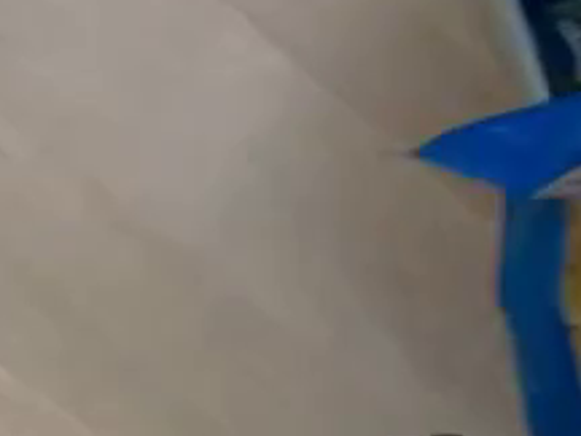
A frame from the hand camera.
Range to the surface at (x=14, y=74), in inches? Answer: 7.4 in
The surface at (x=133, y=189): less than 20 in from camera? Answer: yes
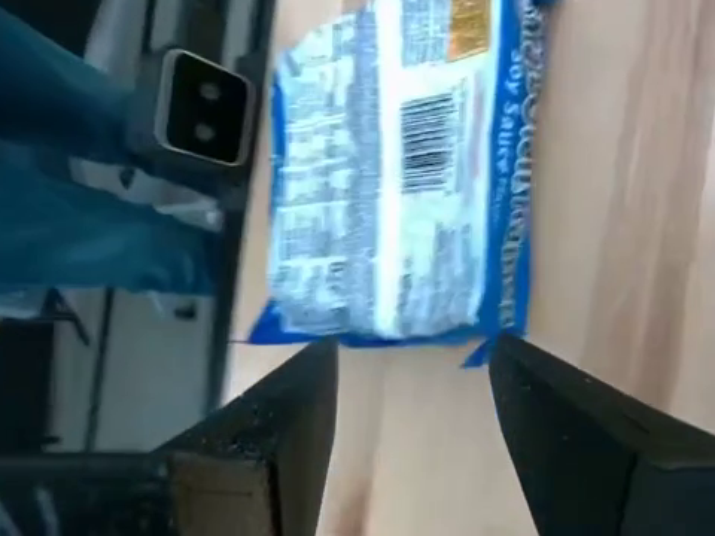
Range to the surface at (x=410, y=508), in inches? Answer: 7.0 in
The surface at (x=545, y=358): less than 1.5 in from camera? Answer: no
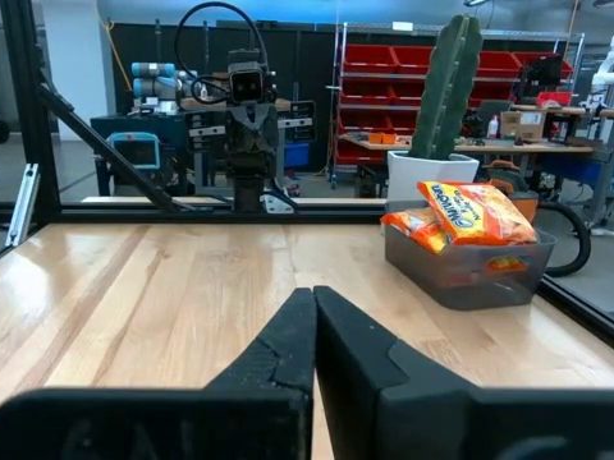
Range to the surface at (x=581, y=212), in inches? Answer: 144.0 in
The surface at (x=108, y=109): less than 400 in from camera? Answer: yes
